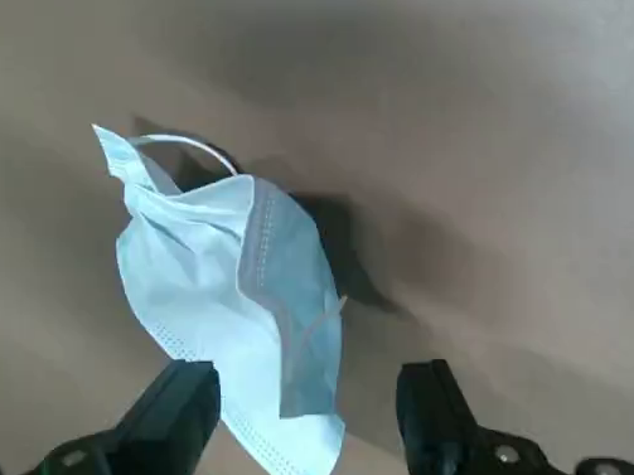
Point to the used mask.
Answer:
(230, 295)

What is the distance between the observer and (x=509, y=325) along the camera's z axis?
0.20m

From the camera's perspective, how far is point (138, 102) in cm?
22.6

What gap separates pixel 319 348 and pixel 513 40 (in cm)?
12.7

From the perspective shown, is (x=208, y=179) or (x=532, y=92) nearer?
(x=532, y=92)

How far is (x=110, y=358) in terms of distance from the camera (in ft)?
1.00

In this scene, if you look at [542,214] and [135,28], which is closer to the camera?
[542,214]

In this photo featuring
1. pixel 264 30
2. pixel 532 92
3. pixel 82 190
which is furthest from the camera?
pixel 82 190

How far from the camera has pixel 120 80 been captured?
225mm

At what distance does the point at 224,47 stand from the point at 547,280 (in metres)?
0.16

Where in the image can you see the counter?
(564, 105)

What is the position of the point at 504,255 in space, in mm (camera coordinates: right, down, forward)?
(74, 7, 188)

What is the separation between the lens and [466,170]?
181mm

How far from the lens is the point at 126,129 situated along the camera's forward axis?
23.4 centimetres

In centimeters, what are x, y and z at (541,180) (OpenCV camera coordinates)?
(8.1, -2.1, 17.2)

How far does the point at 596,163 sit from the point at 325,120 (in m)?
0.10

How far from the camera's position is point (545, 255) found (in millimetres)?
182

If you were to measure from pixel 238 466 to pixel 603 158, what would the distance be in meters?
0.26

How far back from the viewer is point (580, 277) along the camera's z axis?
180 millimetres
